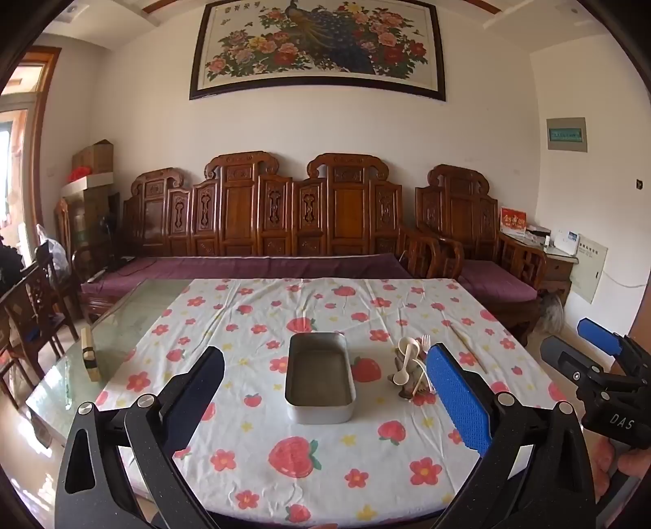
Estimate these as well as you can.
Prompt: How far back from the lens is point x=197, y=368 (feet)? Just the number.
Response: 0.3

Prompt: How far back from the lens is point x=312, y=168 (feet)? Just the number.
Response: 4.8

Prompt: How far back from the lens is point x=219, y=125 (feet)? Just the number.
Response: 4.5

